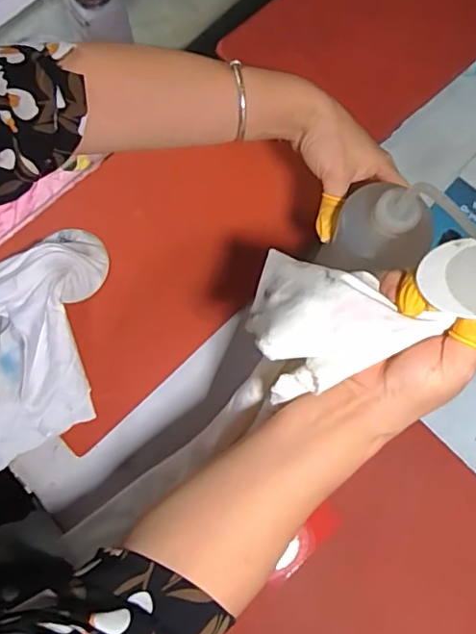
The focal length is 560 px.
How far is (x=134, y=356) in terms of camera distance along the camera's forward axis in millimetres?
532

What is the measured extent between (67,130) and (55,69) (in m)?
0.040

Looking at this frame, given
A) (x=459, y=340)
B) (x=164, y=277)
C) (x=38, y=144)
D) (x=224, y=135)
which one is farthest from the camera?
(x=164, y=277)

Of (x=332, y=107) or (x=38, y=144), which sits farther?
(x=332, y=107)

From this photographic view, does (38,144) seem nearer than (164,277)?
Yes

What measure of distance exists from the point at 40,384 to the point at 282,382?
0.259m

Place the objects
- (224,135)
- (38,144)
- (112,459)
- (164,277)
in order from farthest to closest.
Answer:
(164,277) > (112,459) > (224,135) > (38,144)

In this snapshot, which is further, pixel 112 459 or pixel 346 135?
pixel 112 459

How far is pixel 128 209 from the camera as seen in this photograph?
0.573 m

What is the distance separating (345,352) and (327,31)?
0.449m

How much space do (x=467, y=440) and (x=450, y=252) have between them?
10.33 inches

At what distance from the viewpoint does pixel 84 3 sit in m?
0.535

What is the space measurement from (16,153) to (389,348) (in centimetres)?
26.3

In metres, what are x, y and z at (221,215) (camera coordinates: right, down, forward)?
(-0.017, -0.102, 0.563)

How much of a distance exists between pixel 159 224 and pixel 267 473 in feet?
1.029

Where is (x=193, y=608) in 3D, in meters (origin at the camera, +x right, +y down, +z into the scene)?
(-0.024, 0.158, 0.305)

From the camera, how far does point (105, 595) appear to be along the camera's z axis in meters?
0.308

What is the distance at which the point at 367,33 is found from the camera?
0.625 m

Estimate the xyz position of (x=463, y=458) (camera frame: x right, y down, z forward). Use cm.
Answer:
(20.1, 12.7, 52.2)

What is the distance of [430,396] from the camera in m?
0.333

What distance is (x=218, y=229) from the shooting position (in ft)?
1.847

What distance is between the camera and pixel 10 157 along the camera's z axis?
363mm

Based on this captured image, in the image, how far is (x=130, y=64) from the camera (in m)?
0.390
